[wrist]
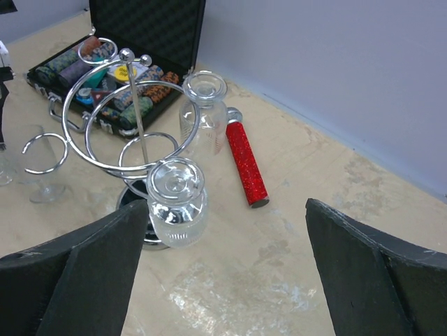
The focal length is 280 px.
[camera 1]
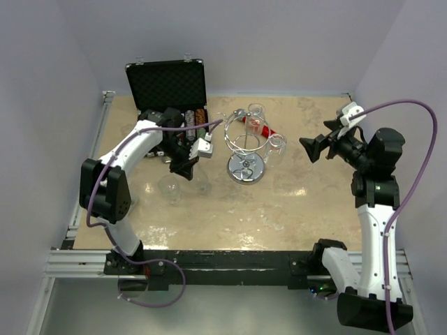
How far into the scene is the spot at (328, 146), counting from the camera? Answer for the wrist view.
The spot at (328, 146) sits about 62.7cm away.
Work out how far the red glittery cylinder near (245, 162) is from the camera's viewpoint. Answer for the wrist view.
Around 53.6cm.
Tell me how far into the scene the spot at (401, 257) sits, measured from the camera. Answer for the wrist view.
It's 6.9cm away.
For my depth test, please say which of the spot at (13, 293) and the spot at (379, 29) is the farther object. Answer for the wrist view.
Looks like the spot at (379, 29).
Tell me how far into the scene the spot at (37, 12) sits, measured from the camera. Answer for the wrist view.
That's 75.4cm.
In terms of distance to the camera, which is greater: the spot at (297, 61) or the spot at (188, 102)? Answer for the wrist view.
The spot at (297, 61) lies farther out.
